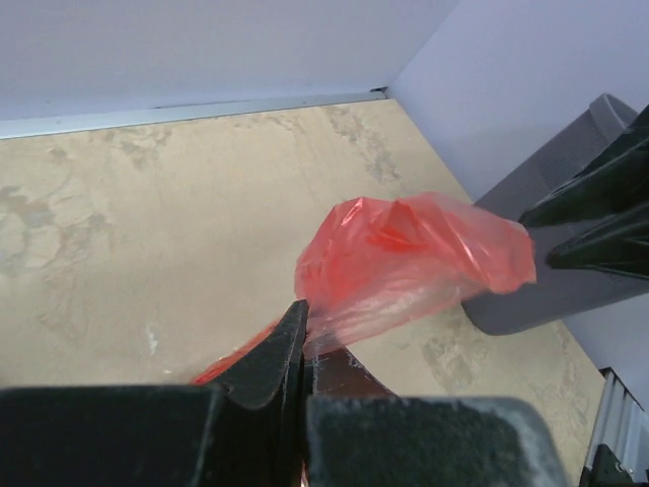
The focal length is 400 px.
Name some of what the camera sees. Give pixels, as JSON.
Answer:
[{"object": "red trash bag", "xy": [406, 259]}]

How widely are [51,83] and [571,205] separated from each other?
1.548ft

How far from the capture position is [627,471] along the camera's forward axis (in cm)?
62.0

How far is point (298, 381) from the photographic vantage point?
0.262 ft

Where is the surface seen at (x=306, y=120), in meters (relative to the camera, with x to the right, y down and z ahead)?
(-0.039, -0.203, 0.635)

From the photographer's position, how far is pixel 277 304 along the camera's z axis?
0.436 meters

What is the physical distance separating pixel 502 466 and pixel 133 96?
0.534 meters

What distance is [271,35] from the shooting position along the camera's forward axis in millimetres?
515

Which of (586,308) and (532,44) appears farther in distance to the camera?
(532,44)

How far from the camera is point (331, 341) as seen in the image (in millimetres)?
104

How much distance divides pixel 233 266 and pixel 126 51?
0.824ft

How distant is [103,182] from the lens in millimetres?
395

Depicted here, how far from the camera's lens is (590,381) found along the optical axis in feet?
2.350

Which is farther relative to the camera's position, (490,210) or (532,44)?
(532,44)

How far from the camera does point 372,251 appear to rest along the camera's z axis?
6.10 inches

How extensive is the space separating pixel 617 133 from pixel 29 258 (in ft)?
1.964

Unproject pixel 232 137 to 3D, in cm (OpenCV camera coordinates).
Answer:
(-13.1, -14.5, 52.5)

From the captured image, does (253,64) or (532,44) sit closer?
(253,64)
